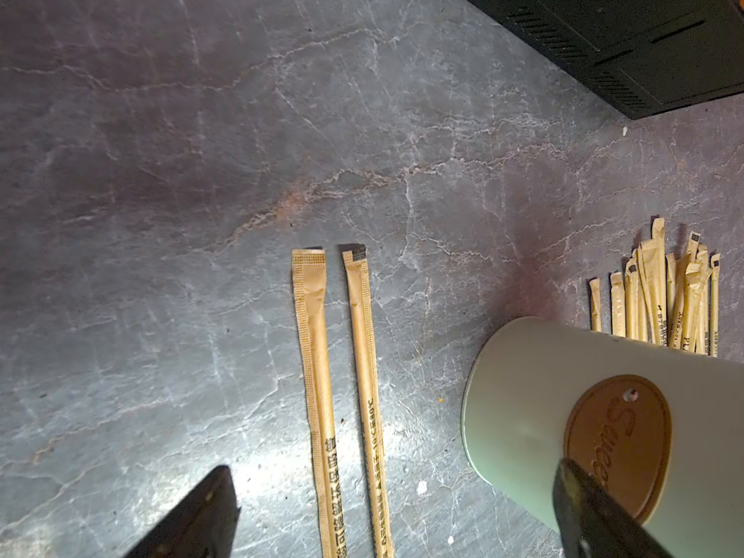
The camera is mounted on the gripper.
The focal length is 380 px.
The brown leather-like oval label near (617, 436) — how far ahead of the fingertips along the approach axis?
4.6 centimetres.
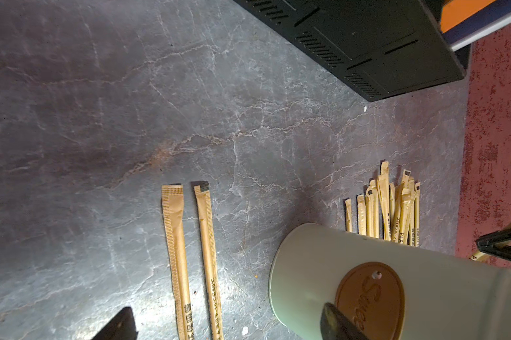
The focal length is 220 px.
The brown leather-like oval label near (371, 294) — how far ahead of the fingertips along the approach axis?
3.7 centimetres.
